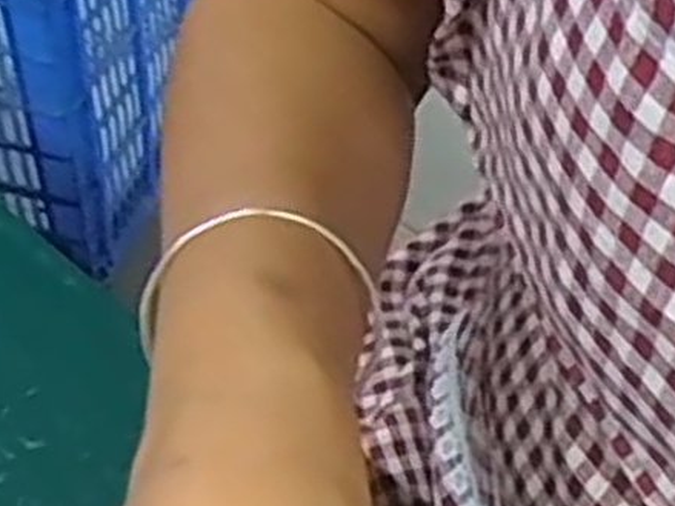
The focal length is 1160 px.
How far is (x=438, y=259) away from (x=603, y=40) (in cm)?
29.7

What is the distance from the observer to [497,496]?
1.207 feet

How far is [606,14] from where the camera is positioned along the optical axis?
0.695 ft

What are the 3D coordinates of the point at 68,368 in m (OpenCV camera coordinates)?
(-0.078, 0.033, 0.339)

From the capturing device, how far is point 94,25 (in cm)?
108.2

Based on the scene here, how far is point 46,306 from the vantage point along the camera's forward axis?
35.5 cm

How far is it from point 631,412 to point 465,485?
15.1 cm

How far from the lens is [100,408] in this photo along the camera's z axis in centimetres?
33.0

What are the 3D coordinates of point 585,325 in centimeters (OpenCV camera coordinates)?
(5.5, 1.6, 26.2)

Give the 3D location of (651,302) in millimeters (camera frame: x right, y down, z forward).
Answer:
(62, 10, 230)

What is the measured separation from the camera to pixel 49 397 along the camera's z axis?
33.3 cm

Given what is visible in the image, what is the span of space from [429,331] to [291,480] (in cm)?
29.8

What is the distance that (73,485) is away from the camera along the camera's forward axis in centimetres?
31.5

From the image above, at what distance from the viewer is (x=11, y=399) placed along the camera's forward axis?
1.093 feet

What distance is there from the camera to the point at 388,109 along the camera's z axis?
0.37m

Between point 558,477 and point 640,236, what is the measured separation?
0.13 meters
